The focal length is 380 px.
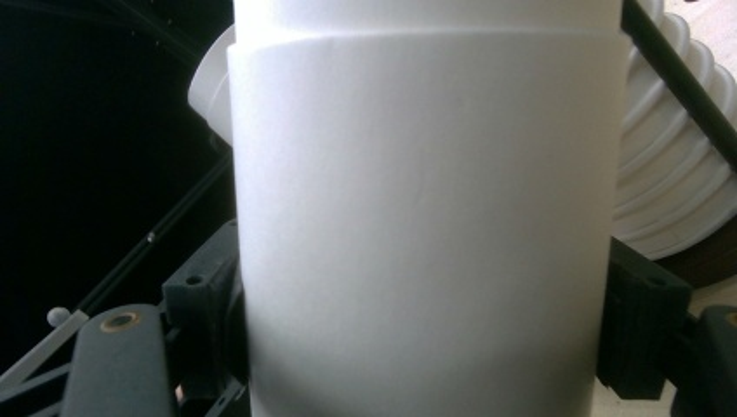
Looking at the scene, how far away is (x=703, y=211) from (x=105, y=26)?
189.5cm

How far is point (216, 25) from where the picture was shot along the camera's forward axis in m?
1.600

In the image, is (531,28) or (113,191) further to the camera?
(113,191)

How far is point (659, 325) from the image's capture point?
65mm

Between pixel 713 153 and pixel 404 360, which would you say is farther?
pixel 713 153

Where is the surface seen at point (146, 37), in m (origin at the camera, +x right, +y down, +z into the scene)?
(-0.899, -0.697, 1.524)

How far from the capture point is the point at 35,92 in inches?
49.07

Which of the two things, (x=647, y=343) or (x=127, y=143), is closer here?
(x=647, y=343)

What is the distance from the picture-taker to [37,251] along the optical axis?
1104 mm

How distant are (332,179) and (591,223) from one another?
0.040 metres

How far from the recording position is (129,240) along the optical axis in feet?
3.949

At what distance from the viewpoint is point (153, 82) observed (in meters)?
1.472

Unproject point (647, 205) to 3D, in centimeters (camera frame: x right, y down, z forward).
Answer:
(10.1, -0.1, 13.5)

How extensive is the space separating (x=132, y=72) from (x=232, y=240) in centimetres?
170.6

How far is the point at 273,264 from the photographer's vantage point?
0.060 metres

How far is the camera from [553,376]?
6.1 centimetres

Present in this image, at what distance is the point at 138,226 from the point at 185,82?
646 millimetres

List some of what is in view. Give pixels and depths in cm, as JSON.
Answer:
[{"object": "cup", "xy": [426, 235], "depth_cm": 5.2}]
